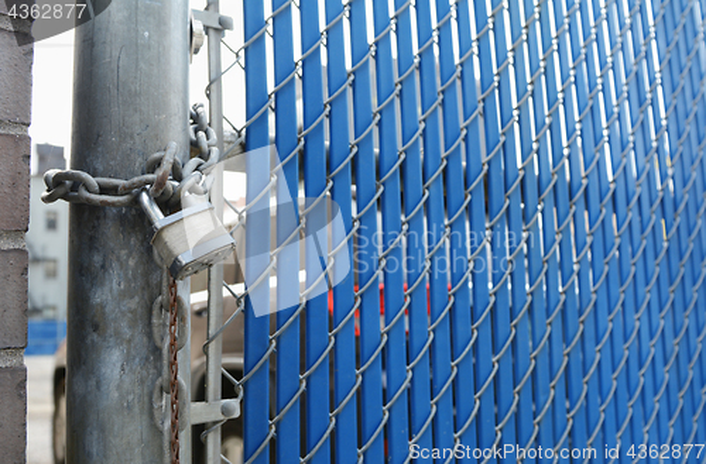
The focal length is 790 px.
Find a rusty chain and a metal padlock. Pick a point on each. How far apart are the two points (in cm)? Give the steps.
Rusty chain: at (174, 375), depth ~ 63.5 cm
Metal padlock: at (188, 237), depth ~ 61.7 cm
Difference across the image ~ 11.3 cm
Depth difference = 63.5 - 61.7 = 1.8 cm
Straight-line distance = sqrt(difference across the image**2 + depth difference**2) = sqrt(11.3**2 + 1.8**2) = 11.4 cm
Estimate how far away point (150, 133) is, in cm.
67.3
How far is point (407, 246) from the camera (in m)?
0.92
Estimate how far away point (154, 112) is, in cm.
67.6
